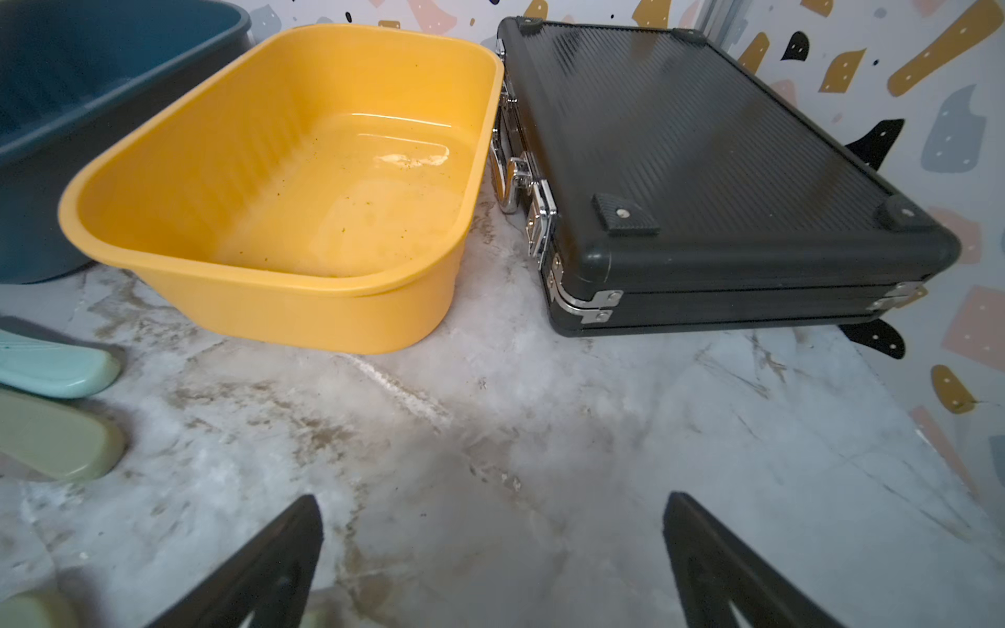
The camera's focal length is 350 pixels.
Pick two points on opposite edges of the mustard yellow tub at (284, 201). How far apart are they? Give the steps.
Physical size ≈ 16.2 cm
Edges: (112, 147), (473, 209)
Size in the image = √((473 − 112)² + (209 − 147)²) = 366 px
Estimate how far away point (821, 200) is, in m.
0.19
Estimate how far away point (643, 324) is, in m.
0.19
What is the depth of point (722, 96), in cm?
25.6
